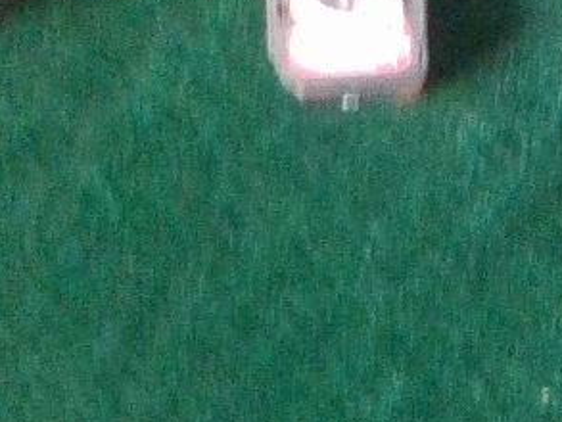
The distance between the lens and the spot at pixel (x=167, y=81) is 16.1 inches.
The distance between the lens and the spot at pixel (x=334, y=0) is 12.8 inches.
The distance between the lens and the spot at pixel (x=359, y=256) is 15.9 inches.
The distance between the lens and the spot at pixel (x=323, y=411) is 16.0 inches.
The distance between the lens and the spot at pixel (x=87, y=304) is 16.3 inches.
The distance between the lens and the spot at pixel (x=499, y=298) is 15.7 inches.
The vector from the spot at pixel (x=167, y=81) to the spot at pixel (x=499, y=298) has a length of 5.4 inches.
From the viewpoint of this photo, the spot at pixel (x=204, y=87) is 16.1 inches away.
